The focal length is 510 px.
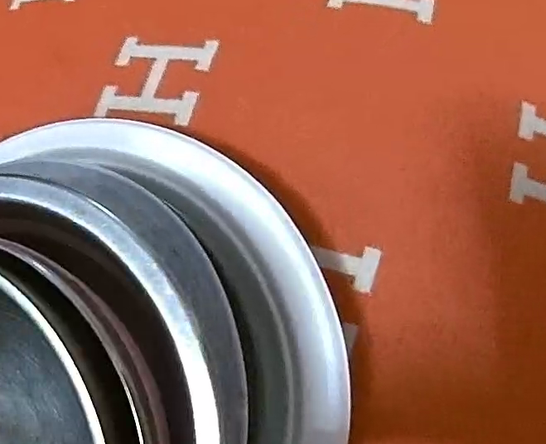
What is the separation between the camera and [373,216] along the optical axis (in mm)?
186

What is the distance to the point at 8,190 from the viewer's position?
129 millimetres

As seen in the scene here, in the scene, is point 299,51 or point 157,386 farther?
point 299,51

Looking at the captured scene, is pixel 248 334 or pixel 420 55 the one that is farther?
pixel 420 55

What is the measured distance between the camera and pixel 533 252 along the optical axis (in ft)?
0.571

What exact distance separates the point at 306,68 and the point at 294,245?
0.083 m

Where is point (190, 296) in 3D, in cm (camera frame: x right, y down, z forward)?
(-2.2, 2.0, 13.2)

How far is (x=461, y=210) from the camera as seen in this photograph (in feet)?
0.596

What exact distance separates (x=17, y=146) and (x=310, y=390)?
0.156m

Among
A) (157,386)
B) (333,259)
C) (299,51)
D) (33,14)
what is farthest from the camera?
(33,14)

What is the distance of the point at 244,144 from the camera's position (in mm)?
201

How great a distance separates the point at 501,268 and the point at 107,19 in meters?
0.206

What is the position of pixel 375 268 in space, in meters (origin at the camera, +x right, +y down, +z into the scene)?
(0.037, 0.015, 0.180)

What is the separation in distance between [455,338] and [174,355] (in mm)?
104

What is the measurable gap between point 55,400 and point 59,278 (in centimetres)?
3.5

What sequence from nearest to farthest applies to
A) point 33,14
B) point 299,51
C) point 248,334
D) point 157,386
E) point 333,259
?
point 157,386
point 248,334
point 333,259
point 299,51
point 33,14

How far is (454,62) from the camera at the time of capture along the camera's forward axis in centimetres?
19.9

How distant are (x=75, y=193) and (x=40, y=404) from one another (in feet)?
0.192

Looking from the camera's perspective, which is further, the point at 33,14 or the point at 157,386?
the point at 33,14

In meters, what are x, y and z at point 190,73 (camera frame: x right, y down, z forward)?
(-0.032, -0.066, 0.214)

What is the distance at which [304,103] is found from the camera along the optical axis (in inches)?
7.94

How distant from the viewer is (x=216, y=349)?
5.10 inches

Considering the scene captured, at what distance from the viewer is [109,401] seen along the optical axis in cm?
9.7
